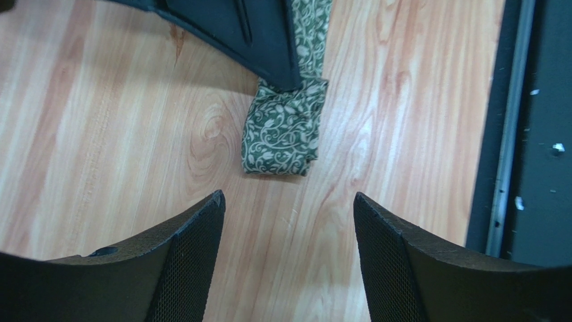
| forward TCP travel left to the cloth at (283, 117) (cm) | 4.4 |
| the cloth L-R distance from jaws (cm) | 0.4 left |
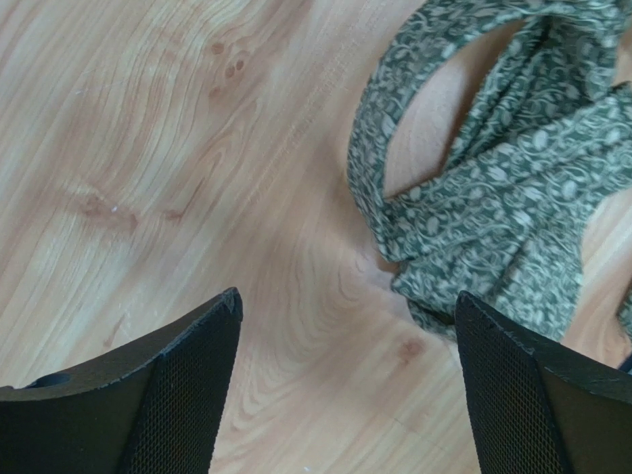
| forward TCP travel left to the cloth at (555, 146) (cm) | 7.2 |
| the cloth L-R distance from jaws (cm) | 8.8 right |
